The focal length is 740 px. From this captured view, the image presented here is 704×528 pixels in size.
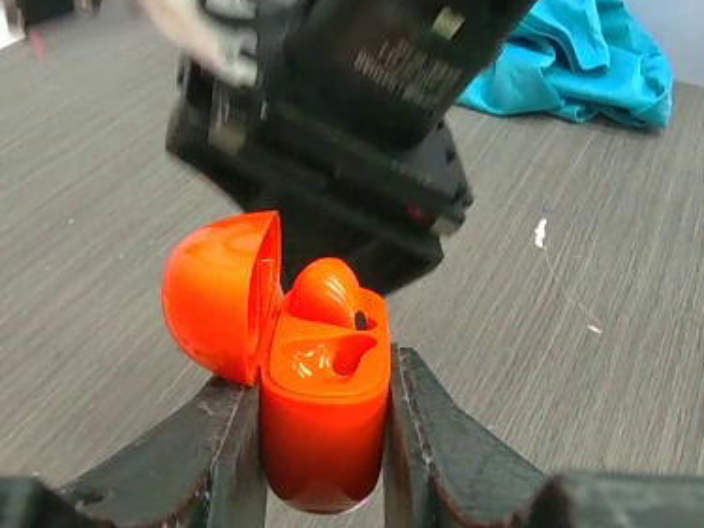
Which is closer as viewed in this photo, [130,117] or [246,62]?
[246,62]

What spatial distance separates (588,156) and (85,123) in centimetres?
40.1

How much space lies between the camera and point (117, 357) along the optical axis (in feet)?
1.309

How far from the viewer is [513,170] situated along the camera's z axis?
55.1 centimetres

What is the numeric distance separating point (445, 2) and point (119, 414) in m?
0.268

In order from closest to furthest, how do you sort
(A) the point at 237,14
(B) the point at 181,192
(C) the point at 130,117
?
(A) the point at 237,14 < (B) the point at 181,192 < (C) the point at 130,117

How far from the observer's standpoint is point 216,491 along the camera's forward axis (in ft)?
0.254

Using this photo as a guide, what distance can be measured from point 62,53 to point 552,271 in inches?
20.25

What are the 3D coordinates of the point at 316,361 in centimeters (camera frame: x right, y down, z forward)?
(-0.6, 1.5, 11.5)

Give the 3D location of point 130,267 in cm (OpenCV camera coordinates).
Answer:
(-13.9, 0.2, 45.9)

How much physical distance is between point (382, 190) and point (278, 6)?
73mm

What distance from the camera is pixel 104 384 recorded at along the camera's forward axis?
38.5cm

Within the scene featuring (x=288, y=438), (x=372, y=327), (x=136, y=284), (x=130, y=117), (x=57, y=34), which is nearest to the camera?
(x=288, y=438)

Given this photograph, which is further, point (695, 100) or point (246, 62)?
point (695, 100)

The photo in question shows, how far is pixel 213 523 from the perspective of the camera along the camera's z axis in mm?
73

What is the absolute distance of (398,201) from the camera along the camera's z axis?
23.8 centimetres

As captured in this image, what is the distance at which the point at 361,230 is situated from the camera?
0.252 meters

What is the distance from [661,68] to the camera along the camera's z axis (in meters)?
0.600

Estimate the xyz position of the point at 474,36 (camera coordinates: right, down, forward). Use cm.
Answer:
(3.4, -6.3, 20.5)

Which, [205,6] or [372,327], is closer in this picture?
[372,327]

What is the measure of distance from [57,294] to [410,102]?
30.3cm

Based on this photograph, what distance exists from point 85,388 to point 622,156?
0.419m

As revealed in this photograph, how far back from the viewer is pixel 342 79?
21.3cm
